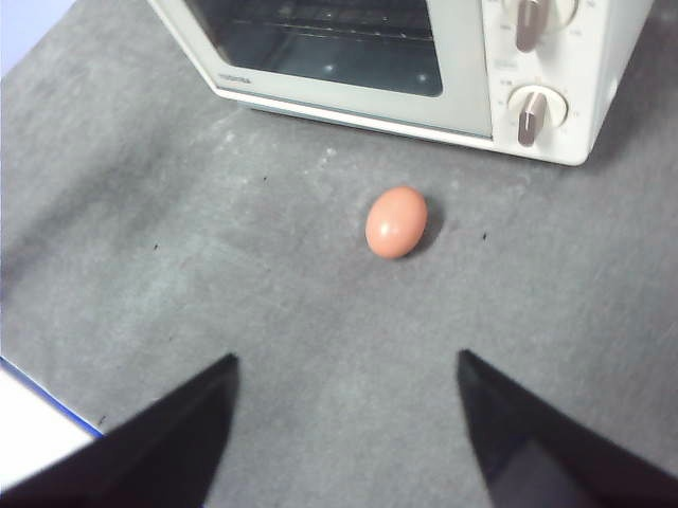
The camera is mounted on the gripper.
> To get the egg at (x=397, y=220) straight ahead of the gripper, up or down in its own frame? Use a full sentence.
In the tool frame, pointing straight at the egg at (x=397, y=220) requires the gripper to move down.
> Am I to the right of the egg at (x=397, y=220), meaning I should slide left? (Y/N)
N
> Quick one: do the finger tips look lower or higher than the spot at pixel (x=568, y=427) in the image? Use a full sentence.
In the image, the finger tips appear higher than the spot at pixel (x=568, y=427).
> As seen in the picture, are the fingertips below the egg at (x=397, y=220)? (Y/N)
Y.
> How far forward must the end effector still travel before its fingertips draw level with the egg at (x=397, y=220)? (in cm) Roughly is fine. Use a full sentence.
Along the gripper's pointing direction, the egg at (x=397, y=220) lies ahead of the fingertips by 23 centimeters.
